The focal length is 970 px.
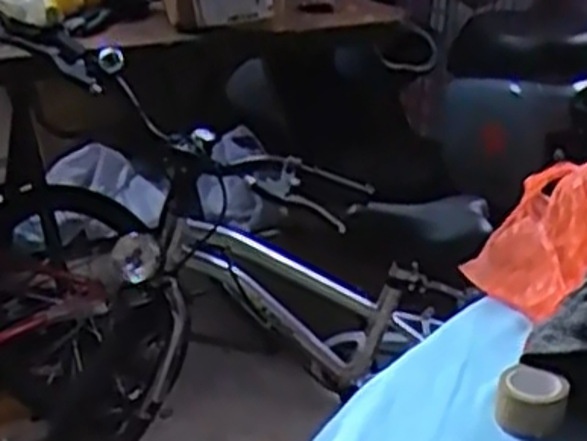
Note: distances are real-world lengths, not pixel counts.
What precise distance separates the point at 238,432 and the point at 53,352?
1.365ft

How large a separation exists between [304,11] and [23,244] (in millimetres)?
1206

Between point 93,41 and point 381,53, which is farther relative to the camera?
point 381,53

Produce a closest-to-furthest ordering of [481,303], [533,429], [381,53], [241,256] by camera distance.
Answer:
[533,429], [481,303], [241,256], [381,53]

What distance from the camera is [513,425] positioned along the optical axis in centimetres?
51.8

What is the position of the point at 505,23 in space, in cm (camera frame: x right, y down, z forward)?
(49.8, -46.1, 229.9)

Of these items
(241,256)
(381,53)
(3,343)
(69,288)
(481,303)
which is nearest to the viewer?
(481,303)

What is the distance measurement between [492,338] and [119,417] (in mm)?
1293

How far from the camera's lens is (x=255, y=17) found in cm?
171.4

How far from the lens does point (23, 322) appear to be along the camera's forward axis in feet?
6.03

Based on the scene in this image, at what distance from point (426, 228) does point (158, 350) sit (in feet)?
1.73

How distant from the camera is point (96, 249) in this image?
2772 mm

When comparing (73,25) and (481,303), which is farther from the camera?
(73,25)

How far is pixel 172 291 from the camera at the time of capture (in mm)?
1596

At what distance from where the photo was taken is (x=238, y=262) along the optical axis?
5.319ft

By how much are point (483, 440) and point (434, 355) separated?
0.08 m

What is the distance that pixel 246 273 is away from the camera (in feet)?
5.43

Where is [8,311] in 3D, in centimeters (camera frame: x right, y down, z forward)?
(-52.3, 16.7, 178.4)

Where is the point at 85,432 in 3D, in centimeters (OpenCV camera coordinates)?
(-38.5, 39.4, 179.1)

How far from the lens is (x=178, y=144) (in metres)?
1.46

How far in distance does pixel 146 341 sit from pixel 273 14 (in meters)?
0.62

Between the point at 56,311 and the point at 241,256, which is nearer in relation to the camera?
the point at 241,256

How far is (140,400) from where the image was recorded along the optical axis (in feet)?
5.83
